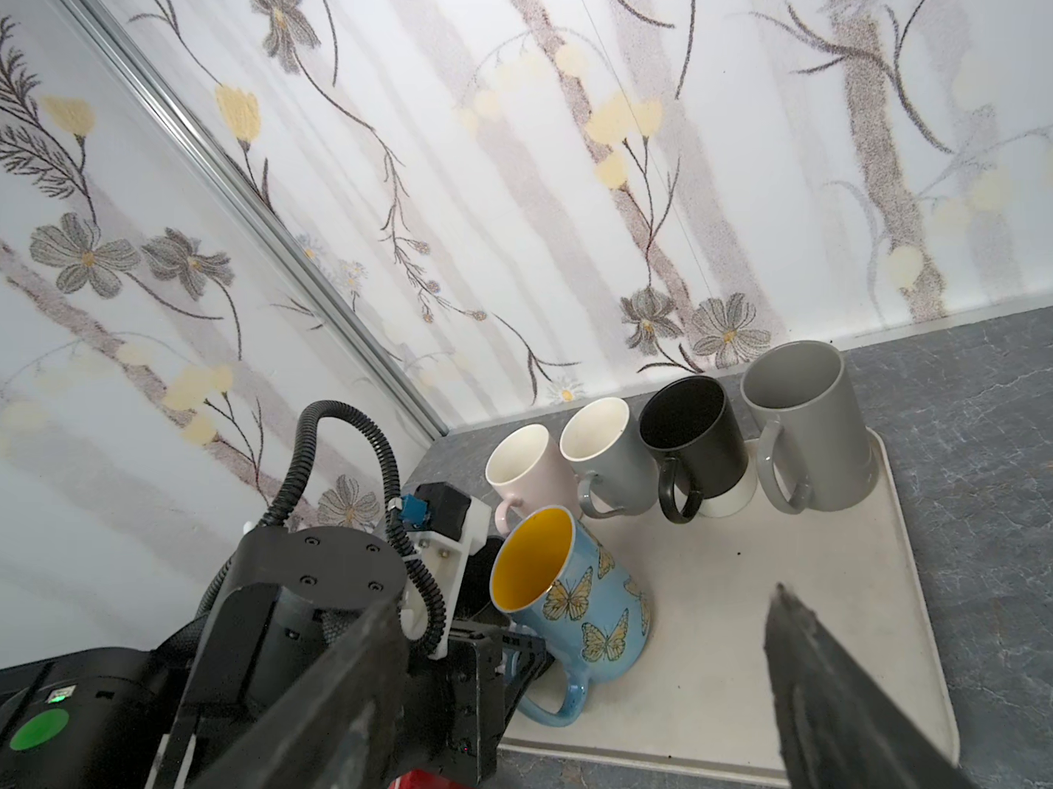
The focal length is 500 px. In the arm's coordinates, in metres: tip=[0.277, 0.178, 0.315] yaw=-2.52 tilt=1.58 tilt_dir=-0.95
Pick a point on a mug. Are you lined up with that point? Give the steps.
Mug: at (583, 592)
Spot straight below the gripper: below the image
Error right in the image ≈ -0.113 m
Error up in the image ≈ 0.196 m
Image right, in the arm's axes = (cos(yaw), sin(yaw)) = (cos(-2.52), sin(-2.52)) = (-0.813, -0.582)
Image up, in the arm's axes = (-sin(yaw), cos(yaw)) = (0.582, -0.813)
Move = error right · image right + error up · image up = -0.113 · (-0.813, -0.582) + 0.196 · (0.582, -0.813) = (0.206, -0.094) m
New position = tip + move = (0.277, 0.178) + (0.206, -0.094) = (0.483, 0.084) m
Distance to move = √(0.206² + (-0.094)²) = 0.226 m
Lined up (within 0.02 m)? 0.226 ≥ 0.02, so no
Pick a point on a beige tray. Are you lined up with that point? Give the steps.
Beige tray: at (738, 647)
Spot straight below the gripper: below the image
Error right in the image ≈ -0.035 m
Error up in the image ≈ 0.188 m
Image right, in the arm's axes = (cos(yaw), sin(yaw)) = (cos(-2.52), sin(-2.52)) = (-0.813, -0.582)
Image up, in the arm's axes = (-sin(yaw), cos(yaw)) = (0.582, -0.813)
Move = error right · image right + error up · image up = -0.035 · (-0.813, -0.582) + 0.188 · (0.582, -0.813) = (0.138, -0.132) m
New position = tip + move = (0.277, 0.178) + (0.138, -0.132) = (0.415, 0.046) m
Distance to move = √(0.138² + (-0.132)²) = 0.191 m
Lined up (within 0.02 m)? 0.191 ≥ 0.02, so no
